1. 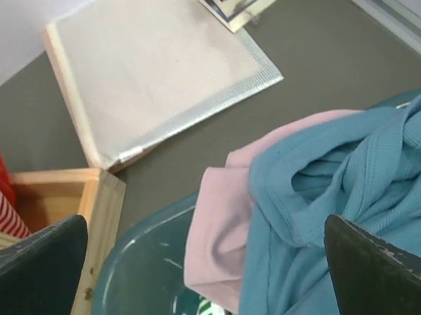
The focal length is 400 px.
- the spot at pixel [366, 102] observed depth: 40.2cm
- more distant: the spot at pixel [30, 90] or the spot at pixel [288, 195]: the spot at pixel [30, 90]
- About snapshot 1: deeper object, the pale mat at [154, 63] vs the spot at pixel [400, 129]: the pale mat at [154, 63]
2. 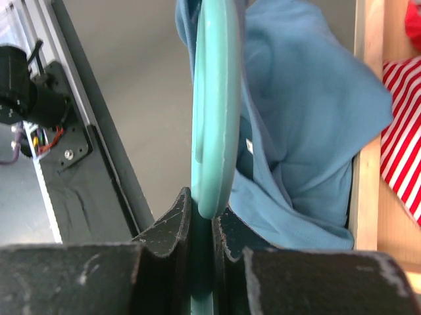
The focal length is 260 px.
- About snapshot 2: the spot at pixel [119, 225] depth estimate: 36.4cm
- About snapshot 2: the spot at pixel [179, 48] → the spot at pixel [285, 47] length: 17.8cm
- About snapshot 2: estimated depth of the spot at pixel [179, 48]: 38.5cm
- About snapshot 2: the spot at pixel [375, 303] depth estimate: 3.0cm
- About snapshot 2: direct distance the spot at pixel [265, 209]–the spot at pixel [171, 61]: 25.7cm
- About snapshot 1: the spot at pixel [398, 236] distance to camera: 23.5cm
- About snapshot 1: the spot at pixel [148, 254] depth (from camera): 34.4cm
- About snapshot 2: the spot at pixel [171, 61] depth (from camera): 38.5cm
